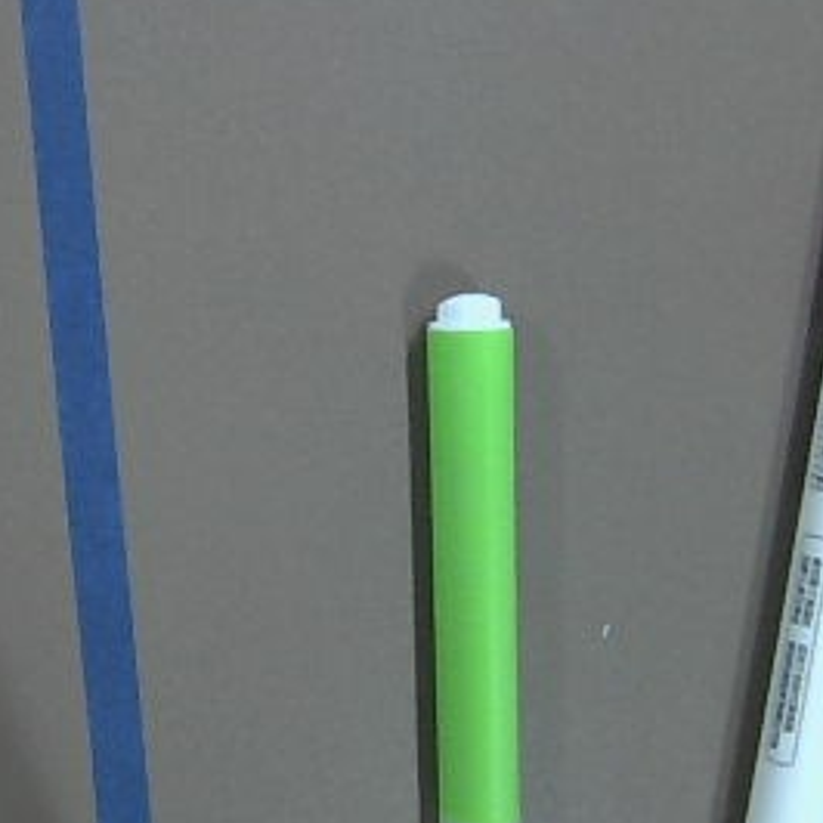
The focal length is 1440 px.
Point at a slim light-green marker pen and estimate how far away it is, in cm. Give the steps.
Position in the image: (468, 348)
Endpoints: (439, 653), (516, 652)
Size in pixels = √((516 − 439)² + (653 − 652)²) = 77 px
True size ≈ 1.4 cm
Depth = focal length × true size ÷ size in pixels = 1440 × 1.4 ÷ 77 = 26.2 cm
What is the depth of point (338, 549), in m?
0.271
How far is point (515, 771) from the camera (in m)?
0.269
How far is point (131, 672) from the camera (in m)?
0.267
